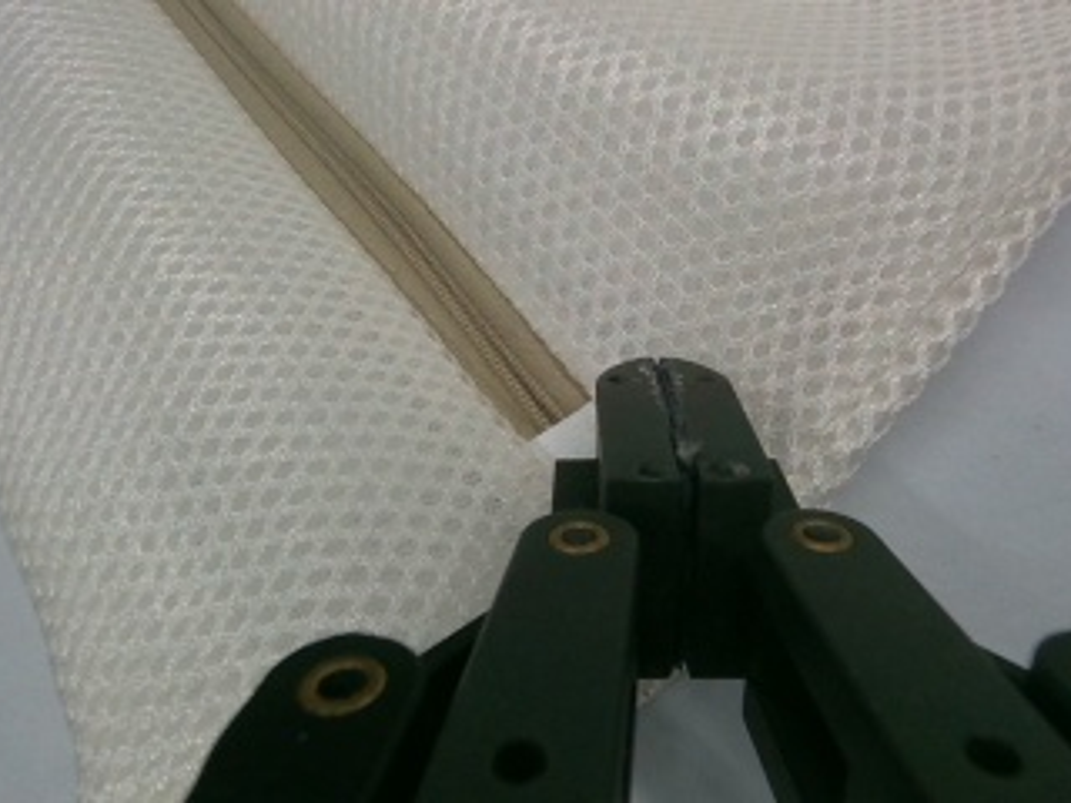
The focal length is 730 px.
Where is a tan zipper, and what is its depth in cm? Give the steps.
Position in the image: (359, 185)
Endpoints: (346, 223), (400, 178)
Apparent size = sqrt((400 - 346)^2 + (223 - 178)^2) = 70 px
Physical size ≈ 1.3 cm
Depth = focal length * physical size / apparent size = 730 * 1.3 / 70 = 13.6 cm
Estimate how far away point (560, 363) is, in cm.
10.6
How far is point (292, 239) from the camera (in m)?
0.12
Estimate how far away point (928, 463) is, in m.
0.11
